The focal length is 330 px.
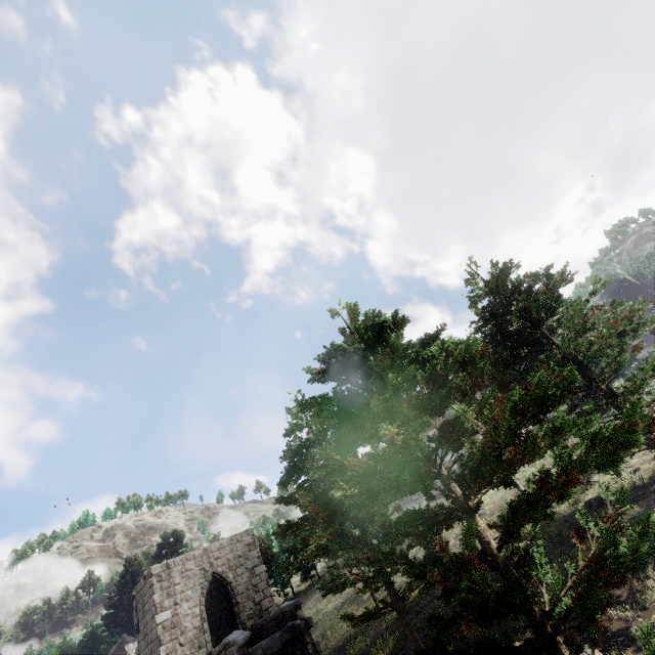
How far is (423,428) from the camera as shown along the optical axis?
15.3 feet

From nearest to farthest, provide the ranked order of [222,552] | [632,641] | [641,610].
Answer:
[632,641] < [641,610] < [222,552]

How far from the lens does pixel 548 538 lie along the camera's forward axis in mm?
15453

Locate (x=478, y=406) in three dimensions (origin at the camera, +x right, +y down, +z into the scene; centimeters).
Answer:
(284, 149, 616)

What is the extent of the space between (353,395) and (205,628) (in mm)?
17818

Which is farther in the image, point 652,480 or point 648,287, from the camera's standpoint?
point 648,287

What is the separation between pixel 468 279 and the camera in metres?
16.8

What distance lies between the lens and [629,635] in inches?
321

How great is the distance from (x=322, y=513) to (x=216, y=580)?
23.7 metres

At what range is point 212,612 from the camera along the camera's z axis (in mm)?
21375

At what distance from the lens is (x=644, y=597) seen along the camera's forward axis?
917cm

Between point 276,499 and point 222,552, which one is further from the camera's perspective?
point 222,552

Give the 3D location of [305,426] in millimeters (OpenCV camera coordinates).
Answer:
(-1072, 4813, 15961)

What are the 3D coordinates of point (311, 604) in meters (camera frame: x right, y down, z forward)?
(-1.85, 32.28, 38.19)

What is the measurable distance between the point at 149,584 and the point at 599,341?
23.4m

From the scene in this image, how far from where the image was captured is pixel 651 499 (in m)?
13.8

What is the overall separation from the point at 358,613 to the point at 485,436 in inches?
1017

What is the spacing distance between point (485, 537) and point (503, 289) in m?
11.2

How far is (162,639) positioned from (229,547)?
4850 mm

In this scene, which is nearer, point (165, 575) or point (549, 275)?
point (549, 275)

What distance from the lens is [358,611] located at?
23.3 m

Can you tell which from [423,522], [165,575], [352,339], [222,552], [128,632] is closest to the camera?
[352,339]

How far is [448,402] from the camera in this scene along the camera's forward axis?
286 inches
